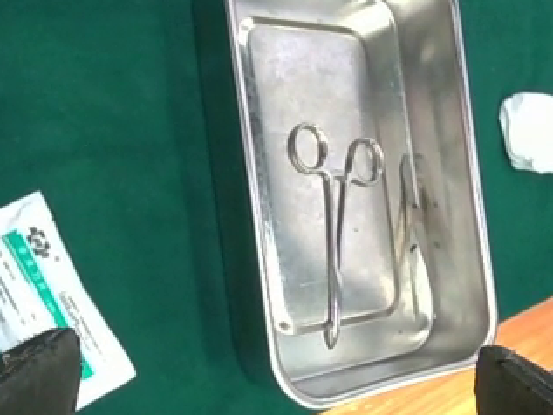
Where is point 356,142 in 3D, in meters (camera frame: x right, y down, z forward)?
(0.047, -0.038, 0.406)

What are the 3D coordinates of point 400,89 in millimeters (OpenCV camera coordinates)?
(78, -73, 436)

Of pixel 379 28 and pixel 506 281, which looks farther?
pixel 506 281

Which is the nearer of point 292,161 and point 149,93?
point 149,93

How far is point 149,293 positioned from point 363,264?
0.136m

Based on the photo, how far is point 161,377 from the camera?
1.034 ft

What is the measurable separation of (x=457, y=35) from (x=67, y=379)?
340 mm

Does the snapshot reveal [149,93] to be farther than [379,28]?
No

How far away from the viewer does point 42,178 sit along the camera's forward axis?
300 mm

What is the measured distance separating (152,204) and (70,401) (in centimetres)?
19.2

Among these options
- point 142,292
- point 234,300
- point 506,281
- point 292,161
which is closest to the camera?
point 142,292

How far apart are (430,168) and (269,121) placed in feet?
0.378

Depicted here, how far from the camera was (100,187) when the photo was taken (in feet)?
1.032

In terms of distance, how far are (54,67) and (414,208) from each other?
22.8cm

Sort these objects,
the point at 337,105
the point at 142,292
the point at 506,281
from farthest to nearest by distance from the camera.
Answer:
the point at 506,281, the point at 337,105, the point at 142,292

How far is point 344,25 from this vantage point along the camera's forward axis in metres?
0.416

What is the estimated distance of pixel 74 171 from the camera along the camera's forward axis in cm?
30.9

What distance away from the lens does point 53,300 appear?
29.2cm

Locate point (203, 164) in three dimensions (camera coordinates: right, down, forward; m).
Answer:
(-0.037, -0.021, 0.347)

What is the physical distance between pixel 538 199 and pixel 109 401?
34.2 cm

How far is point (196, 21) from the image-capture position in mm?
357

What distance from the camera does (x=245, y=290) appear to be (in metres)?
0.329

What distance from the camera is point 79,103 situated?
316 mm
